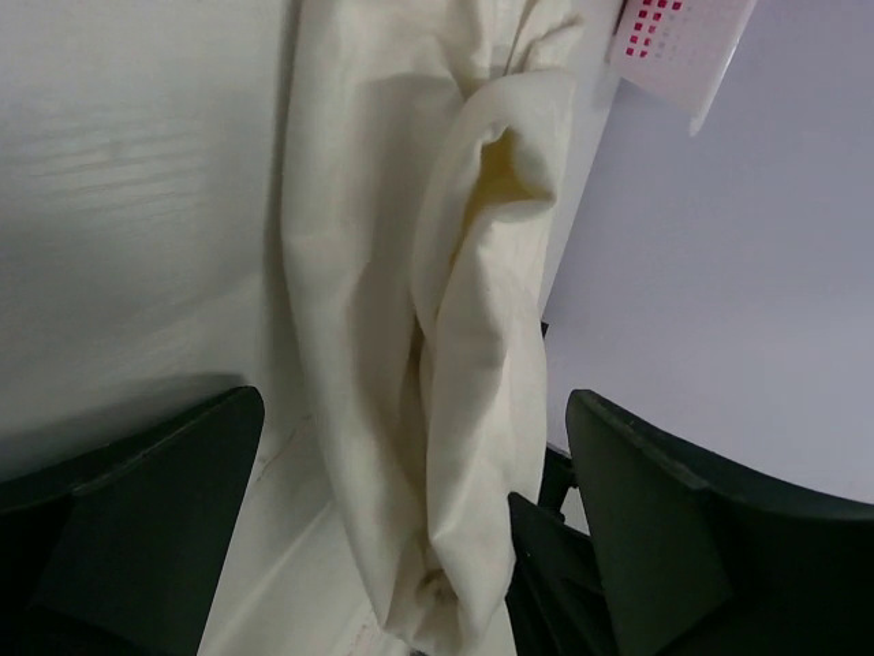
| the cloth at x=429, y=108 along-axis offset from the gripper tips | 0.070m |
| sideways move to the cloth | Right 0.005m |
